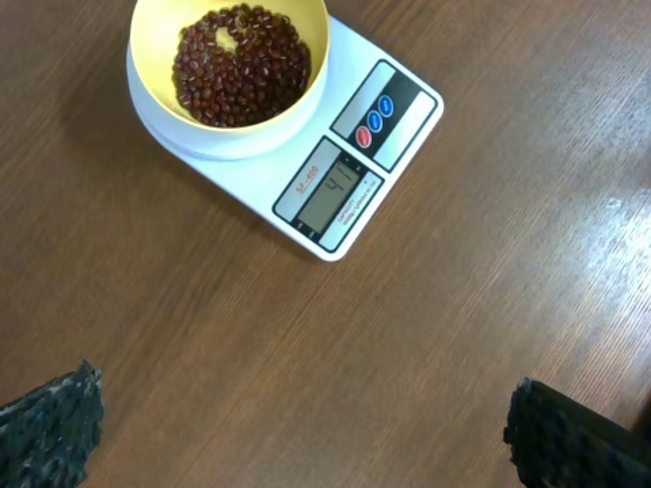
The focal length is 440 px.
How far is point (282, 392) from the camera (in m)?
0.323
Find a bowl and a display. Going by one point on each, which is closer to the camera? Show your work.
Bowl: at (213, 141), depth ≈ 28.2 cm
Display: at (337, 185), depth ≈ 32.0 cm
Comparison: 28.2 < 32.0
Closer: bowl
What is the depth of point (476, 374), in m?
0.326
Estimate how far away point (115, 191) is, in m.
0.338
